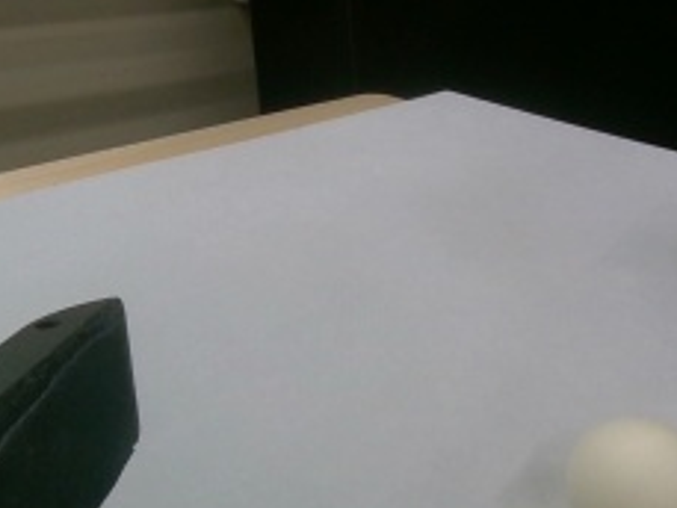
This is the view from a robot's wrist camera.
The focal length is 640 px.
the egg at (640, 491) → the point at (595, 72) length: 35.5 in
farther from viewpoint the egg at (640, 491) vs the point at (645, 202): the point at (645, 202)
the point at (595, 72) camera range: 37.3 in
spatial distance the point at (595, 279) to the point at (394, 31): 43.0 in
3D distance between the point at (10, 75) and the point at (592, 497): 60.9 in
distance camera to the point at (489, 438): 9.0 in
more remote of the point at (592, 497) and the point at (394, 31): the point at (394, 31)
